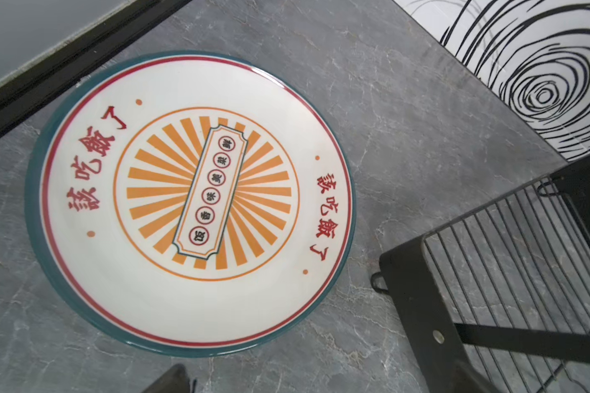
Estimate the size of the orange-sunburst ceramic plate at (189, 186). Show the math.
True size ≈ 19.8 cm
Opposite edges: (190, 51), (190, 355)
Size in pixels = 355 - 51 = 304 px
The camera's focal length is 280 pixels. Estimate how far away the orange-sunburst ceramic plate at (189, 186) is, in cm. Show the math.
Distance = focal length * true size / size in pixels = 280 * 19.8 / 304 = 18.2 cm
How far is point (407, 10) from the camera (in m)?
0.396
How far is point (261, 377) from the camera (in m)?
0.187
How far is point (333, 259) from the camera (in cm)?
20.6
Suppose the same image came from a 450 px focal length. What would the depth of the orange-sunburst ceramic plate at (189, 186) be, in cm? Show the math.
Distance = focal length * true size / size in pixels = 450 * 19.8 / 304 = 29.3 cm
